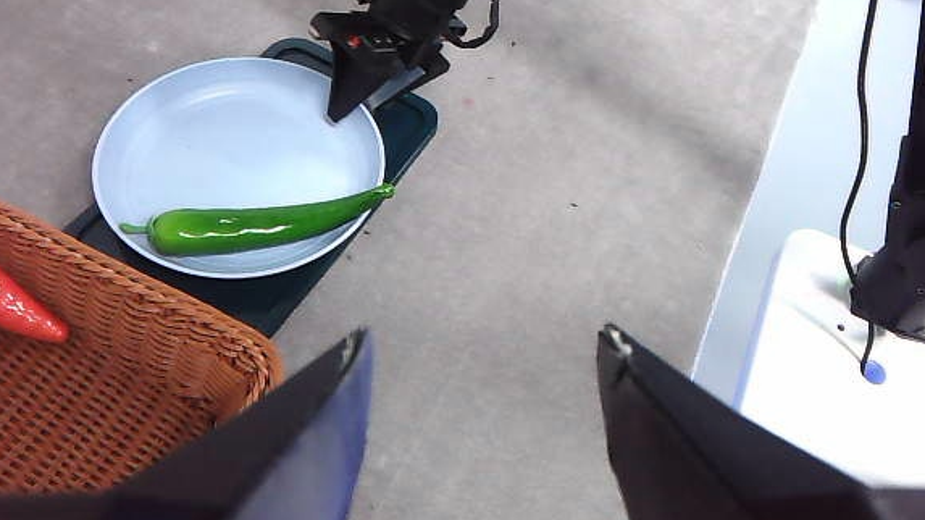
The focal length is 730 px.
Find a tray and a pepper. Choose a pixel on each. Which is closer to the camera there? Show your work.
Tray: pixel (414, 125), depth ≈ 60.6 cm
Pepper: pixel (259, 228), depth ≈ 50.9 cm
Depths: 50.9 < 60.6
Closer: pepper
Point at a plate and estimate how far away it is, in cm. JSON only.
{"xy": [231, 121], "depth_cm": 58.1}
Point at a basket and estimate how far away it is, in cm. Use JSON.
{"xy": [102, 364], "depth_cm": 45.0}
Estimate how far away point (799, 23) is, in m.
0.761
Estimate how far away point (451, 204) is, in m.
0.570
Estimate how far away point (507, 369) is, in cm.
49.7
